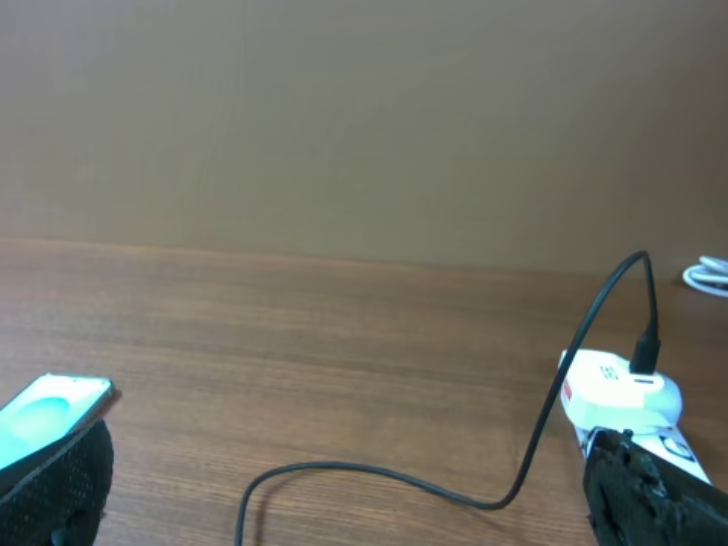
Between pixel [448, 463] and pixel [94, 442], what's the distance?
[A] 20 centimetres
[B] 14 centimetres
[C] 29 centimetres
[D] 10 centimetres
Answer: C
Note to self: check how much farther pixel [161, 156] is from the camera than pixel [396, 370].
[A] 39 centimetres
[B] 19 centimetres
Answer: B
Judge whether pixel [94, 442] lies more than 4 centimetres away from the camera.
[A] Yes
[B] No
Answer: A
